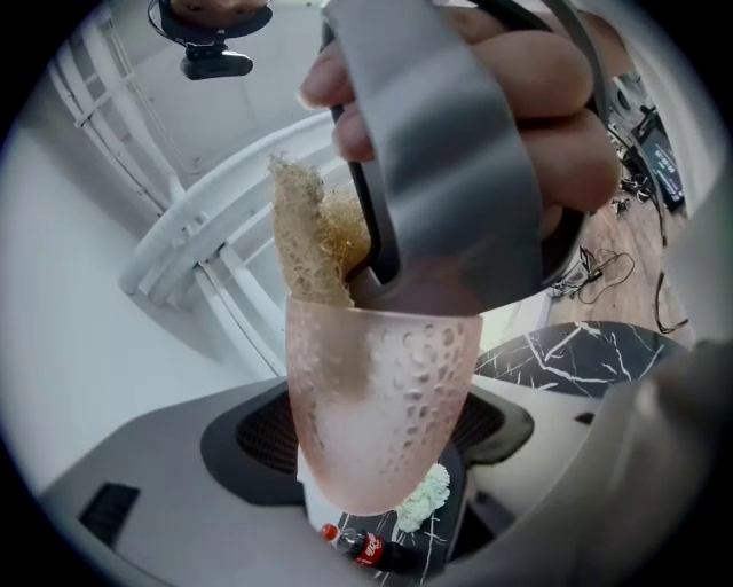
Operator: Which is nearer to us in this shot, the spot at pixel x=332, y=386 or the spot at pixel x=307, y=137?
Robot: The spot at pixel x=332, y=386.
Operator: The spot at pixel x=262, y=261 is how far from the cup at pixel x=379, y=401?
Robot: 120.1 centimetres.
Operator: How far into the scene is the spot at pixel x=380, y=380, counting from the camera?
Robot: 5.9 centimetres.
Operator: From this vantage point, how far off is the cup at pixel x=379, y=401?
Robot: 5.9 centimetres.
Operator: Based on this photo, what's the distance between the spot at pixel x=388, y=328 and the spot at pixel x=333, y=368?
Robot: 2.7 centimetres.
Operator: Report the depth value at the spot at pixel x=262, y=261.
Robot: 101.5 centimetres.
